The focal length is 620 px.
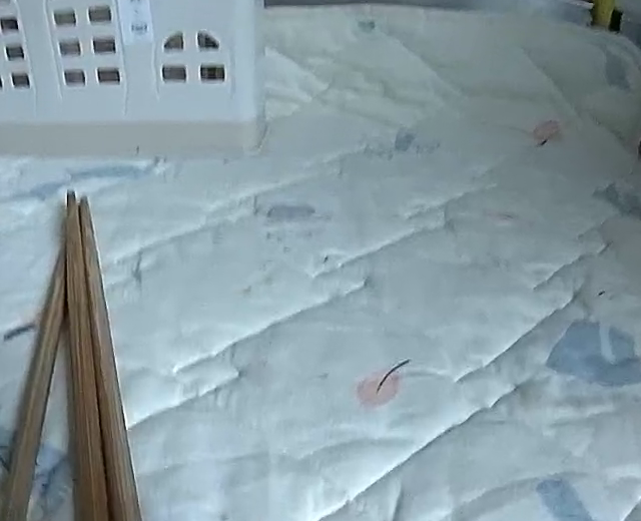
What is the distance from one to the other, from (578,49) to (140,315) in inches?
14.89

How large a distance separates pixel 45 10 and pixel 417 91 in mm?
253

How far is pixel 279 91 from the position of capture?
1.439ft

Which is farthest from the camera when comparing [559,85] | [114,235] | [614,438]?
[559,85]

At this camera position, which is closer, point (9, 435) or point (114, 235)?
point (9, 435)

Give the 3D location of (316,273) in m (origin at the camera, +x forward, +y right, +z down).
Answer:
(0.257, -0.001, 0.005)

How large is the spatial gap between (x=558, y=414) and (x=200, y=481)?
12.2 cm

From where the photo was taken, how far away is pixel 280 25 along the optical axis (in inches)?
16.39

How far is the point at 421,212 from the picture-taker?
0.318 meters

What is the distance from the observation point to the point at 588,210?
13.60 inches

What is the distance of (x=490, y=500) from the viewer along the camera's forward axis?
0.534 ft

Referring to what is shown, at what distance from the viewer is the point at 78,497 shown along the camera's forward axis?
0.148 meters

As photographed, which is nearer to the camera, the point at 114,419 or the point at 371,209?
the point at 114,419

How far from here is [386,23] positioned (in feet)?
1.362

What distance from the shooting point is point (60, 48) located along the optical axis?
334mm

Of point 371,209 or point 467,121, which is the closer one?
point 371,209

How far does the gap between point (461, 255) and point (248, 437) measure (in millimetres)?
147

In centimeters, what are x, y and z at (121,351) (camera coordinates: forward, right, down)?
(20.5, -6.9, 3.1)

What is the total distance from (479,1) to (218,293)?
12.53 inches

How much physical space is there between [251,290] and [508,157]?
24.0 cm

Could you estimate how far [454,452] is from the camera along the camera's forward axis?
0.585ft

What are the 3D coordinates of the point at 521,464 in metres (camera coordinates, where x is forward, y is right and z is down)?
(0.176, 0.064, 0.057)

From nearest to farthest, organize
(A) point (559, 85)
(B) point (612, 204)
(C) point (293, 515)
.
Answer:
(C) point (293, 515), (B) point (612, 204), (A) point (559, 85)
